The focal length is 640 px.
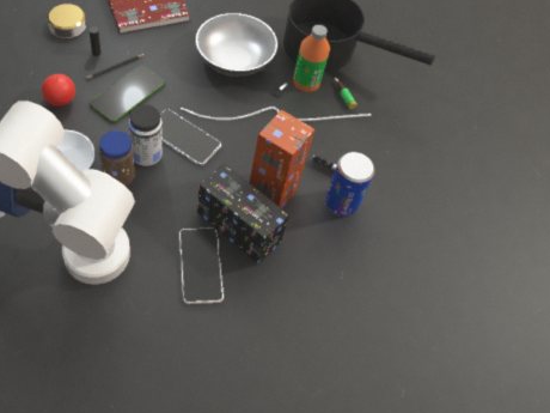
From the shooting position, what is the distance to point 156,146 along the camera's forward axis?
3.929 ft

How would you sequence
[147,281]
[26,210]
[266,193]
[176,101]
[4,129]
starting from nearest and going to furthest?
[4,129] < [26,210] < [147,281] < [266,193] < [176,101]

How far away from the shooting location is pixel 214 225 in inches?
46.73

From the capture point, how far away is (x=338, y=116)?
137.2cm

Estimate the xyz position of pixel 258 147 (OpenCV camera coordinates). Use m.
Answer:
(-0.028, -0.101, 1.106)

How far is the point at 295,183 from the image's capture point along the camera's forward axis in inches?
48.03

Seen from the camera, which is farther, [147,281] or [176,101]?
[176,101]

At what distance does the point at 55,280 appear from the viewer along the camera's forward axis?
1.091m

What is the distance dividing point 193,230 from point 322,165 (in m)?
0.298

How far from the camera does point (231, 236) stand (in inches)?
45.95

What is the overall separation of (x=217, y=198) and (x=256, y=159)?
3.91 inches

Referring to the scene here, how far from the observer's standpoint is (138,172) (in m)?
1.231

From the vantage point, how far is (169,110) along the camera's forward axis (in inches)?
51.68

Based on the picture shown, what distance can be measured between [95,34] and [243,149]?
409mm

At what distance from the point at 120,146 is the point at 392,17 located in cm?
80.6

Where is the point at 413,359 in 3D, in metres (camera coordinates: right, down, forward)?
(0.226, 0.251, 1.116)
